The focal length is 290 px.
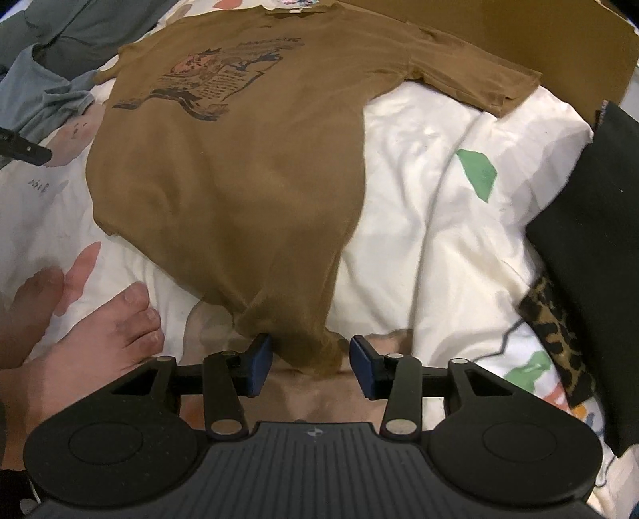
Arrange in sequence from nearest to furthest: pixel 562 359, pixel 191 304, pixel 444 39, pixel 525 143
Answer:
pixel 562 359, pixel 191 304, pixel 525 143, pixel 444 39

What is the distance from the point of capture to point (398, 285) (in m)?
0.190

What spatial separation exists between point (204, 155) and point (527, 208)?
0.976 feet

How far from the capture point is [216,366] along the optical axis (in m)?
0.084

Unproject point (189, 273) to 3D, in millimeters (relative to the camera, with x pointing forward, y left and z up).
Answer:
(202, 91, -2)

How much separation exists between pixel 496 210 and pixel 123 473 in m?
0.269

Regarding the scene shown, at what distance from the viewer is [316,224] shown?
20.7 centimetres

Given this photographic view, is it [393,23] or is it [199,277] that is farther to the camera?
[393,23]

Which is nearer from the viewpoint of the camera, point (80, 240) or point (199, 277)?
point (199, 277)

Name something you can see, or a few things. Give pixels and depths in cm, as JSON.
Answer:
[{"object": "printed cartoon graphic", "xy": [209, 74], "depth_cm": 34.7}, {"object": "white cartoon-patterned bedsheet", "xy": [431, 208], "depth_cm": 21.3}]

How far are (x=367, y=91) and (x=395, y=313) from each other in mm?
247

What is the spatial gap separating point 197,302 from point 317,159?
0.150 meters

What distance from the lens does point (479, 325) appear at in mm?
168

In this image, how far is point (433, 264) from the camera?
18.4cm

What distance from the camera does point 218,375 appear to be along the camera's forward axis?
7.8 cm

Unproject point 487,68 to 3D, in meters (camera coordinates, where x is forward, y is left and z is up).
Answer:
(0.299, -0.247, 0.290)

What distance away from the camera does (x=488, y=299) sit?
17.6cm

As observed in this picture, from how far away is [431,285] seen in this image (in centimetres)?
18.0
